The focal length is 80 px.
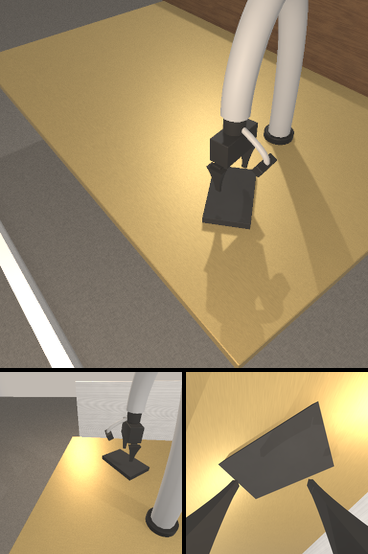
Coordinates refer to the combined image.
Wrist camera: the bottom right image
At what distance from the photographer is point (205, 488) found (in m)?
0.201

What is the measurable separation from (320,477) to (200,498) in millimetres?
339

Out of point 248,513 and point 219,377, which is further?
point 248,513

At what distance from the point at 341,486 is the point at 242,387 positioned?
299 millimetres

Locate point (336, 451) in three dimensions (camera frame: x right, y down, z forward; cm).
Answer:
(12.3, -2.5, 15.7)

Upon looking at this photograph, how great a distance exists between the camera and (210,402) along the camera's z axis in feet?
0.381

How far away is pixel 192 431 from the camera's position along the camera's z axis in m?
0.135

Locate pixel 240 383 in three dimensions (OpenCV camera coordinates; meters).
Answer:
(-0.052, -0.113, 0.107)

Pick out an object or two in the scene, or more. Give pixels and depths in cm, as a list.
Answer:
- box [283,455]: 13.7 cm

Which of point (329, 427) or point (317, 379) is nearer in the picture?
point (317, 379)

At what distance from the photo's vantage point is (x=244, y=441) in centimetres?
14.5

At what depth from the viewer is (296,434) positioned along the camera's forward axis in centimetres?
12.0

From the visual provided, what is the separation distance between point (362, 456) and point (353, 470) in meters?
0.036

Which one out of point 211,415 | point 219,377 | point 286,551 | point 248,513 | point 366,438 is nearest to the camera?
point 219,377

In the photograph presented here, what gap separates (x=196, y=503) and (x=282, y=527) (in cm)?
30.8

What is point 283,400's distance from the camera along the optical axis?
4.58 inches

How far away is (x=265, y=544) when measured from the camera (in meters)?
0.390

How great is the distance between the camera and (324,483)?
0.199m
